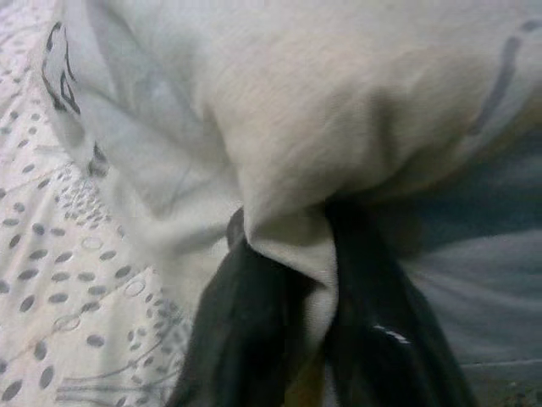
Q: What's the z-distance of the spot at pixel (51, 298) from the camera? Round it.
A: Depth: 18 cm.
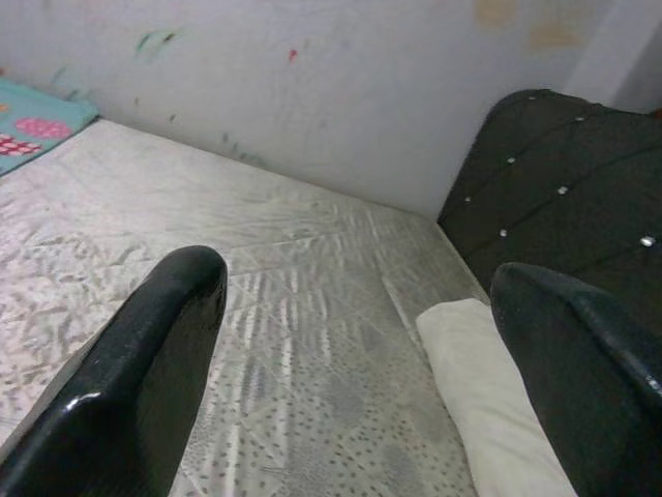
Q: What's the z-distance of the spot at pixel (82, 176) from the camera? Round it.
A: Depth: 98 cm.
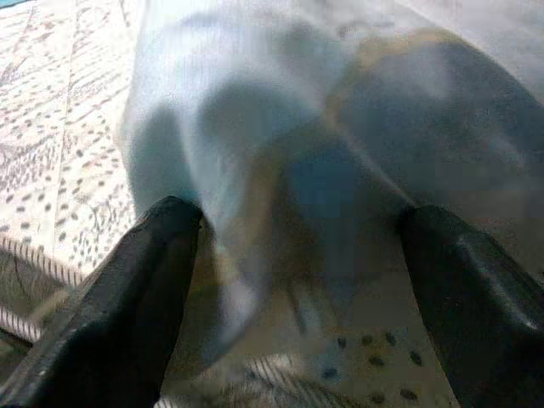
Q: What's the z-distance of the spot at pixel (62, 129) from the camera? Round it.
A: Depth: 39 cm.
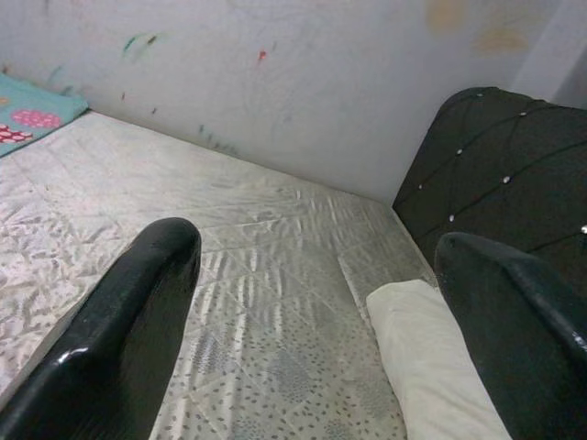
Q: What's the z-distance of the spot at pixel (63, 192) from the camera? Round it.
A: Depth: 84 cm.
